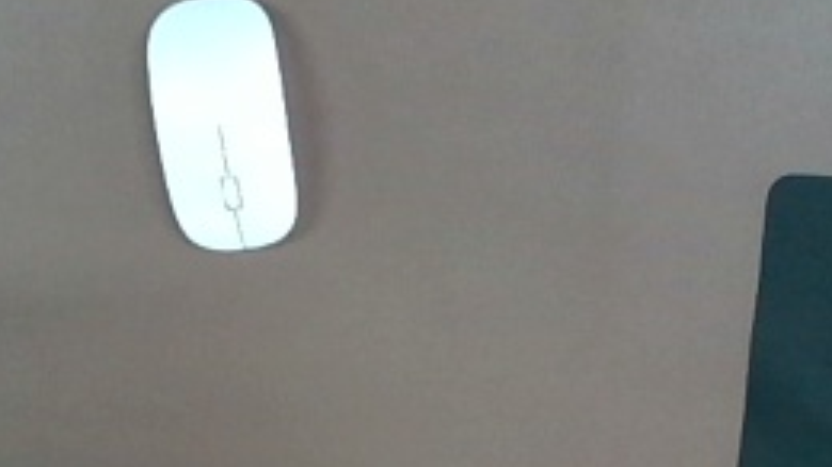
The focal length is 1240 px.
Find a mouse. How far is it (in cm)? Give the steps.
Position in the image: (216, 71)
Edge pixels: (158, 131), (284, 114)
Size in pixels = sqrt((284 - 158)**2 + (131 - 114)**2) = 127 px
Real size ~ 5.8 cm
Distance = focal length * real size / size in pixels = 1240 * 5.8 / 127 = 56.6 cm
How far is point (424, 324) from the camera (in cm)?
57.7
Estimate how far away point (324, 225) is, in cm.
57.0
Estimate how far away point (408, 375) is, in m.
0.58
